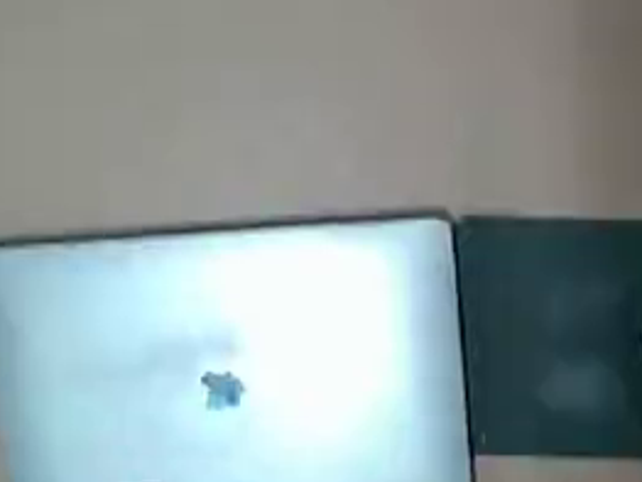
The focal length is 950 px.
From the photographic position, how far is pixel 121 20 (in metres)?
0.61

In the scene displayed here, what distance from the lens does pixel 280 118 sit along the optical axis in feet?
2.00

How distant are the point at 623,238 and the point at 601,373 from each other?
92 millimetres

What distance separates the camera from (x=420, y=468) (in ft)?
2.09

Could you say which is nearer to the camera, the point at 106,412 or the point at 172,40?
the point at 172,40

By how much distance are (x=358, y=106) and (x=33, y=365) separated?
0.27m

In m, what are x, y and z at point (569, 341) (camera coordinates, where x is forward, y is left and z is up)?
(0.608, -0.162, -0.066)

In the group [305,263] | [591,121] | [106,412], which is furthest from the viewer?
[106,412]

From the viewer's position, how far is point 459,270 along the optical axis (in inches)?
24.02

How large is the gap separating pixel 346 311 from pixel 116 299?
5.79 inches

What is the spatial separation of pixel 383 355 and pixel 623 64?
24.1 centimetres

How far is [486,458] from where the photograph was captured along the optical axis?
63.7cm

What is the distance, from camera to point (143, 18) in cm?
60.9

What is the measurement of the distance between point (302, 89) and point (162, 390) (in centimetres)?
21.7

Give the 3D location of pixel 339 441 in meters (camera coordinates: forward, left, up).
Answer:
(0.642, -0.014, -0.132)

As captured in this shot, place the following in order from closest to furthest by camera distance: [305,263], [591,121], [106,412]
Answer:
[591,121], [305,263], [106,412]

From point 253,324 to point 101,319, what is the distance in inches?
3.84

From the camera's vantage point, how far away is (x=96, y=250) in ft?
2.09

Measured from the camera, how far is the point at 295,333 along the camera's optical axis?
0.63 meters

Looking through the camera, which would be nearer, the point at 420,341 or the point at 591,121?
the point at 591,121

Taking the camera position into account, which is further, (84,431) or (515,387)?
(84,431)

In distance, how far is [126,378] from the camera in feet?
2.15

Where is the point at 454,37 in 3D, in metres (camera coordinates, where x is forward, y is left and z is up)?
(0.580, -0.082, 0.126)
